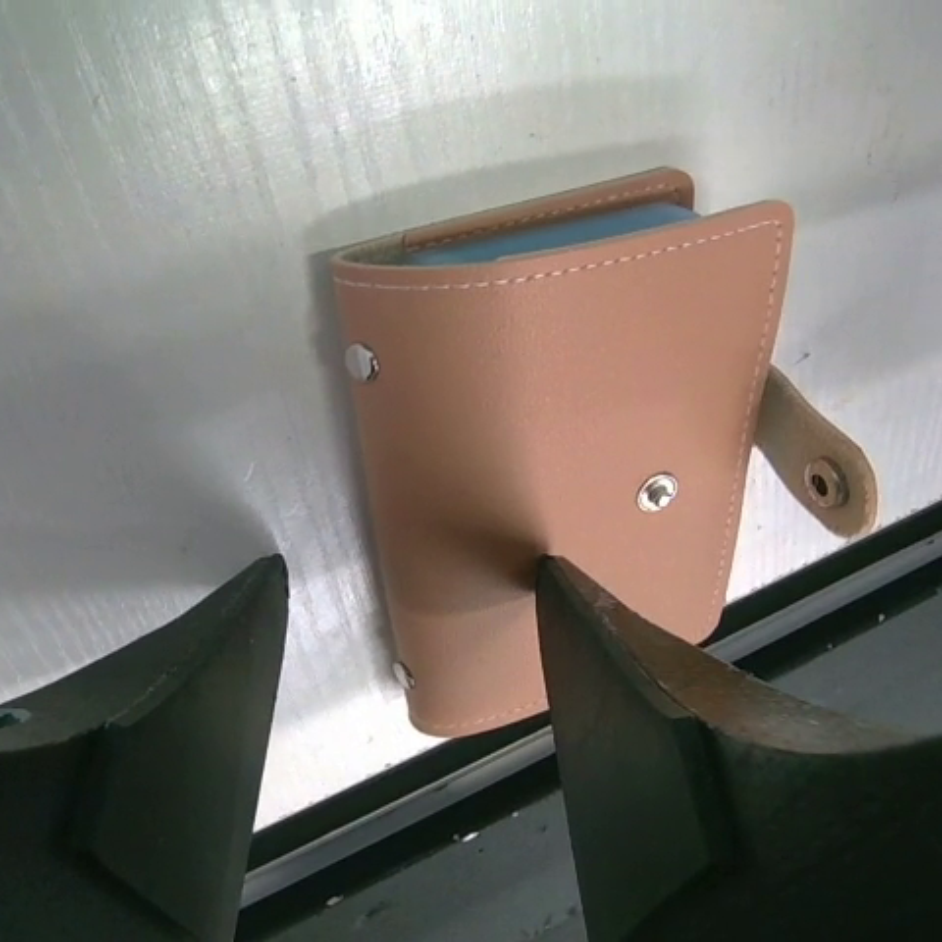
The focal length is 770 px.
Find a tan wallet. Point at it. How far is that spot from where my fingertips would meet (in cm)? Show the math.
Where the fingertips would meet: pixel (401, 570), depth ≈ 14.9 cm
Tan wallet: pixel (572, 403), depth ≈ 13.7 cm
Ahead = object depth − fingertip depth = 13.7 − 14.9 = -1.2 cm
Right of the fingertips ≈ 3.1 cm
Down from the fingertips ≈ -3.1 cm
Distance = √(ahead² + right² + down²) = √((-1.2)² + 3.1² + (-3.1)²) = 4.5 cm
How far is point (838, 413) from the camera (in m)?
0.199
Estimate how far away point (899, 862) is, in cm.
4.2
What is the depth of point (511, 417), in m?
0.135
